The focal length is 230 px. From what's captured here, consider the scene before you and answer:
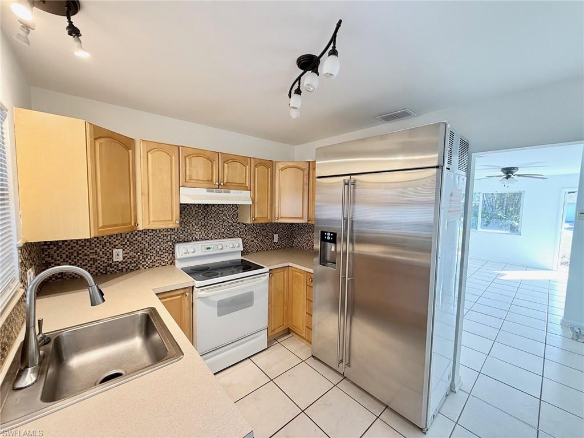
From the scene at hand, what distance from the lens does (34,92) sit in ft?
5.87

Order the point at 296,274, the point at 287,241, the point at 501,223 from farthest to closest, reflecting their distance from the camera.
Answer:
the point at 501,223, the point at 287,241, the point at 296,274

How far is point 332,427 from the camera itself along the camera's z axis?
1.70 metres

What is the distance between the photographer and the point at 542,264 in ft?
19.5

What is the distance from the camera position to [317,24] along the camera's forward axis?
1.10m

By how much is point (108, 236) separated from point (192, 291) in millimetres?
940

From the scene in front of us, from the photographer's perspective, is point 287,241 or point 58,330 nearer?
point 58,330

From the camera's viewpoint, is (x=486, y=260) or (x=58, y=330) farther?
(x=486, y=260)

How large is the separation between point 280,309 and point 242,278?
2.33 ft

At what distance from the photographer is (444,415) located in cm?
180

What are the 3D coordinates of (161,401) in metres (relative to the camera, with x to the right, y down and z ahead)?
(-0.46, 0.65, 0.83)

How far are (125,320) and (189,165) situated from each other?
140 cm

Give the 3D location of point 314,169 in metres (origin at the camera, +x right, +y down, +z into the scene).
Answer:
(0.27, -0.61, 2.87)

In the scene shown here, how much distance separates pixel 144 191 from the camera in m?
2.06

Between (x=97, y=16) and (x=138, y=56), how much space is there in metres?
0.30

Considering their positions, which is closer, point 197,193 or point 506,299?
point 197,193

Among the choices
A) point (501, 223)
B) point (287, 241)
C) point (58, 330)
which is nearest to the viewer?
point (58, 330)

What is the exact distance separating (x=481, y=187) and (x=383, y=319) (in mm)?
7057

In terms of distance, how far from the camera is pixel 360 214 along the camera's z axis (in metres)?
1.90

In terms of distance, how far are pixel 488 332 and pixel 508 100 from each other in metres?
2.74

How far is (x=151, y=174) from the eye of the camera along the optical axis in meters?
2.10

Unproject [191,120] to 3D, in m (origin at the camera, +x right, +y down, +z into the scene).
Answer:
(-1.07, -1.06, 2.51)

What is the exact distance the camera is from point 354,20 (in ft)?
3.51
